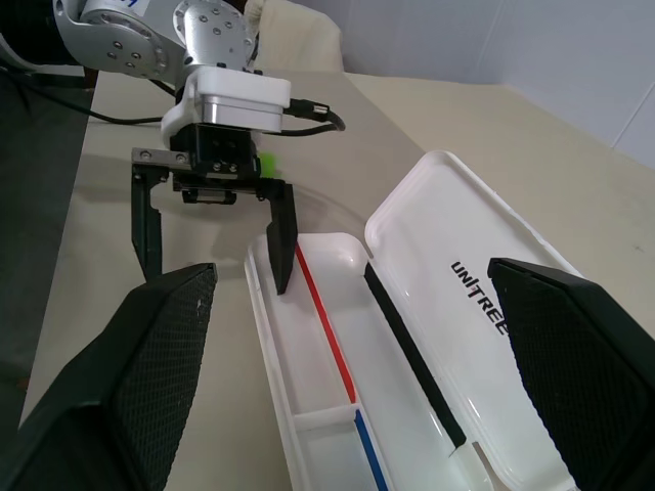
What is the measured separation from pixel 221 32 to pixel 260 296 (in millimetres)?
168

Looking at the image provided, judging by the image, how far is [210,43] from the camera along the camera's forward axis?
248mm

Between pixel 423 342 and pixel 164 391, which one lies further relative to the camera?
pixel 423 342

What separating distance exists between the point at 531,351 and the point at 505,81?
0.83 meters

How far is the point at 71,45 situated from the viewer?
24.6 cm

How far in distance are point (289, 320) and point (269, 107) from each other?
0.421 feet

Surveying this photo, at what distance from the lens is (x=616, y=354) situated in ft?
0.20

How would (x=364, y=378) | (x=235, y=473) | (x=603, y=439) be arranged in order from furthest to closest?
(x=364, y=378), (x=235, y=473), (x=603, y=439)

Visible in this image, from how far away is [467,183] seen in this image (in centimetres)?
26.1

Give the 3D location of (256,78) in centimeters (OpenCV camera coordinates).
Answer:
(-3.2, -8.0, 19.2)

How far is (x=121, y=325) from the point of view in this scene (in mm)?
66

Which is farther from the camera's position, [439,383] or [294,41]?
[294,41]

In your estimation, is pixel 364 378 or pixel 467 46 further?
pixel 467 46

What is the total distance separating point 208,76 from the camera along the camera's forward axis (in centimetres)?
18.2

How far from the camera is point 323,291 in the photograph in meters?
0.28

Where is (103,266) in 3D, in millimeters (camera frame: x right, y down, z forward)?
(-143, 14, 263)

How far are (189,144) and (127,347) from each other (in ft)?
0.63

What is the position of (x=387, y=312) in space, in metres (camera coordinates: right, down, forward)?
(0.042, 0.044, 0.264)

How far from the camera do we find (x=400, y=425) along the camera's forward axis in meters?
0.21

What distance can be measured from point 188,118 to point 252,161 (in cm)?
4.1

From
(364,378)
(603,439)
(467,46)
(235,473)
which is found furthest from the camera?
(467,46)

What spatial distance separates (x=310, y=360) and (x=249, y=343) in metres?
0.04

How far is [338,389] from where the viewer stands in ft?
0.73
